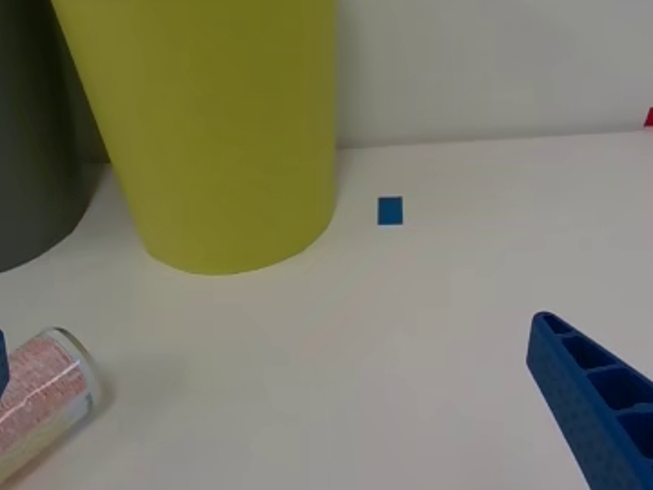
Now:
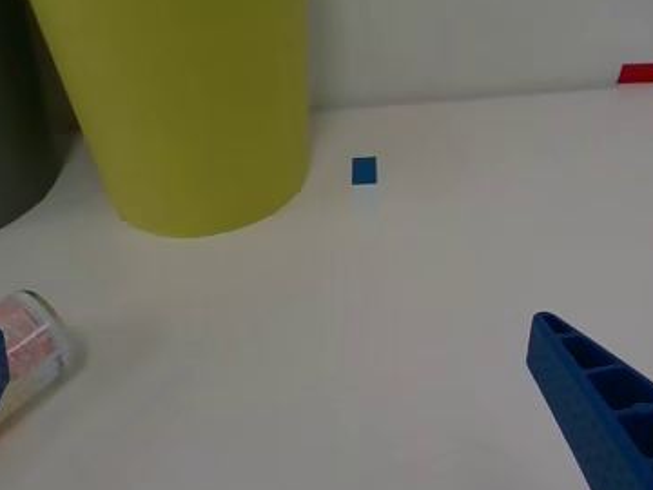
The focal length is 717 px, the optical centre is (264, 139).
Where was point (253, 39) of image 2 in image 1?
[284, 83]
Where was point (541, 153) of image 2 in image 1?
[567, 196]
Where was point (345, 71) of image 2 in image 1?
[372, 109]
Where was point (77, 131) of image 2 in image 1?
[107, 165]
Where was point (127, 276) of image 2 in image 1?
[155, 313]
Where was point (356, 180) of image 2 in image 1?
[382, 220]
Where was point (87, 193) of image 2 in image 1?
[116, 226]
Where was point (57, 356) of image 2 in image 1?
[87, 394]
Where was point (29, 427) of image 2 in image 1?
[59, 464]
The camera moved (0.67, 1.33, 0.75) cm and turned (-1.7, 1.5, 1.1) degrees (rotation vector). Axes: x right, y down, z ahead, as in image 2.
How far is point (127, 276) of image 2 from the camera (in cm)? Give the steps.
In image 1: (155, 313)
Lens distortion: small
Corrected for the turn = (155, 313) rotated by (1.7, -1.5, -1.1) degrees = (140, 294)
Parallax in y = 294 - 276 = 18 px
Pixels from centre = 294 - 139 = 155 px
Depth = (focal length · move down - pixels from centre · move ahead) / parallax = (717 · 1.33 - 155 · 0.75) / 18 = (953.61 - 116.25) / 18 = 837.36 / 18 = 46.5 cm
